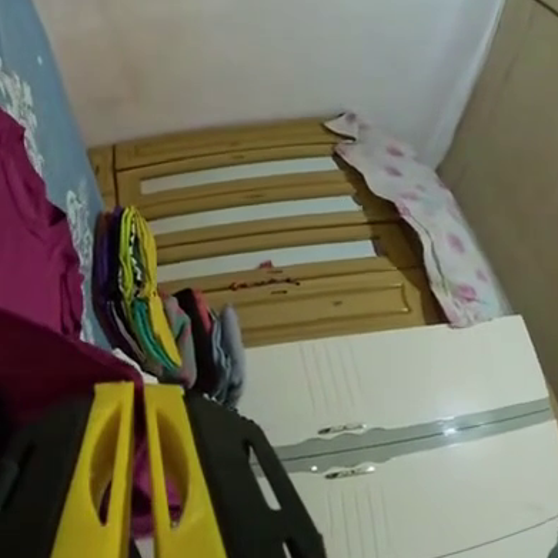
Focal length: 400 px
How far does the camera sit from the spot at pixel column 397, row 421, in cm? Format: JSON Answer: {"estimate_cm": 243.2}
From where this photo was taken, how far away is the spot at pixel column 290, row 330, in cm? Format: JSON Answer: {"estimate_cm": 280.1}
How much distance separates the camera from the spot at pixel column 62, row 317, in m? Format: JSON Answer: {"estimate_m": 0.875}
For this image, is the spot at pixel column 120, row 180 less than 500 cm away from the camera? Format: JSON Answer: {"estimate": true}
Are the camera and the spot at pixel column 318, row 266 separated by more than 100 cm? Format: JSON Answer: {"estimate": true}
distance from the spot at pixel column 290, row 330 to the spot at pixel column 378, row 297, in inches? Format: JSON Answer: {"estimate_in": 29.0}
